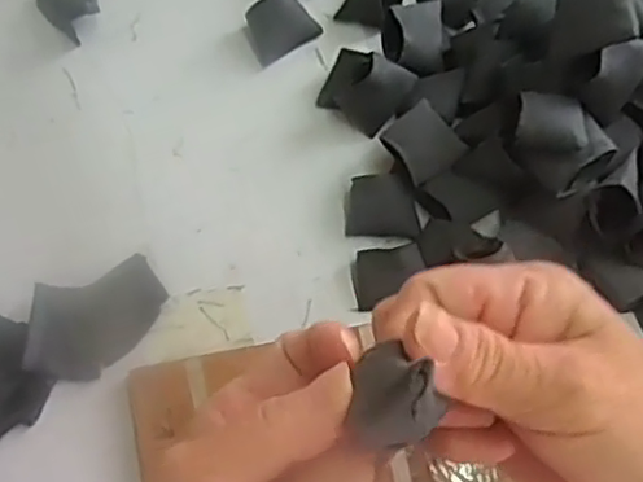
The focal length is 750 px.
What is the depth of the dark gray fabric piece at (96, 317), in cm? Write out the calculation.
Edges: (32, 299), (167, 299)
Real size ≈ 7.9 cm
Size in the image = 167 − 32 = 135 px
Depth = focal length × real size / size in the image = 750 × 7.9 / 135 = 43.9 cm
